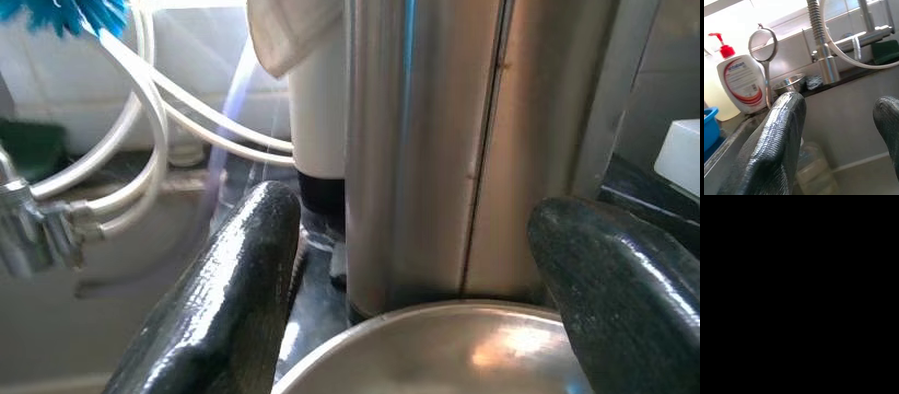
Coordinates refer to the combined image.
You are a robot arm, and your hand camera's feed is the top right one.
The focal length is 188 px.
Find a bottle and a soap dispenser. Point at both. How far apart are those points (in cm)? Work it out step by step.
Bottle: at (814, 173), depth ≈ 41.2 cm
Soap dispenser: at (740, 83), depth ≈ 41.5 cm
Gap in the image plane ≈ 25.7 cm
Depth gap = 41.5 - 41.2 = 0.3 cm
Total distance = √(gap in the image plane² + depth gap²) = √(25.7² + 0.3²) = 25.7 cm
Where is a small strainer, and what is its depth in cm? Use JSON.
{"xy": [763, 46], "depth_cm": 44.4}
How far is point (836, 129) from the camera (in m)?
0.45
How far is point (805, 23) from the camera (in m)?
0.50
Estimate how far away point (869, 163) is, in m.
0.47
